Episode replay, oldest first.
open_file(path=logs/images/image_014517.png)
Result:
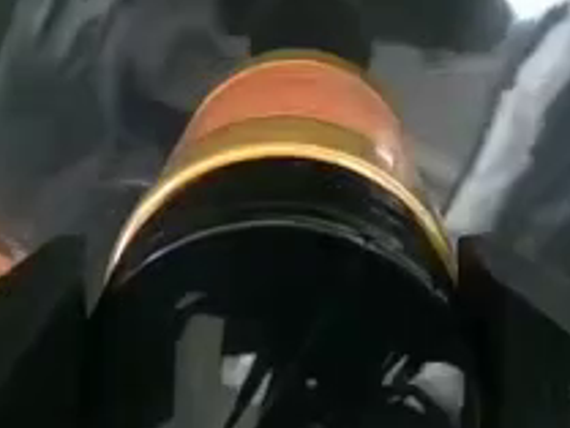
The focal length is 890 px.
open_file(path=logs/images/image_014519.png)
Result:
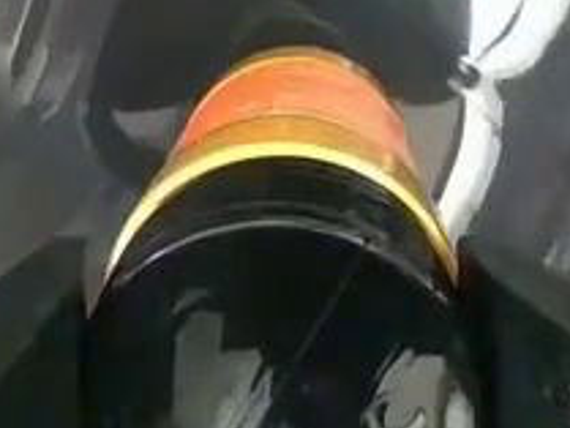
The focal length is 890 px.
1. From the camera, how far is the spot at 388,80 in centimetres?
23.2 cm
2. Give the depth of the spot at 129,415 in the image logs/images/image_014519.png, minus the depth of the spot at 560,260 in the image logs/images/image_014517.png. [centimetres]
-18.5 cm
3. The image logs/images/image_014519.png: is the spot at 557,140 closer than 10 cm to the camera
No
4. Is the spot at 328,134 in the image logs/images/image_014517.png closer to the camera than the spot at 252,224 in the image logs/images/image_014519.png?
No
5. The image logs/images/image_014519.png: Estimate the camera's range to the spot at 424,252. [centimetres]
9.6 cm
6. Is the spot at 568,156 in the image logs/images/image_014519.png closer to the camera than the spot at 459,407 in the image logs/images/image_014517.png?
No
